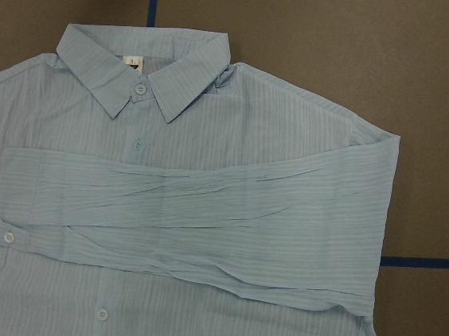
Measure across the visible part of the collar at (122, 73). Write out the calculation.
Actual span: about 17.8 cm
Opposite edges: (71, 71), (215, 77)
Span in the image = sqrt((215 - 71)^2 + (77 - 71)^2) = 144 px
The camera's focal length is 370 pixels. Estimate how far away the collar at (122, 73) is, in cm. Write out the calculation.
Distance = focal length * actual span / span in the image = 370 * 17.8 / 144 = 45.7 cm
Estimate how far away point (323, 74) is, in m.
0.423
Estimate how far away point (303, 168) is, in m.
0.404
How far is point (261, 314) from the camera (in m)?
0.374
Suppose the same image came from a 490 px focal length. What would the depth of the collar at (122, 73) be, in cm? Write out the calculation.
Distance = focal length * actual span / span in the image = 490 * 17.8 / 144 = 60.6 cm
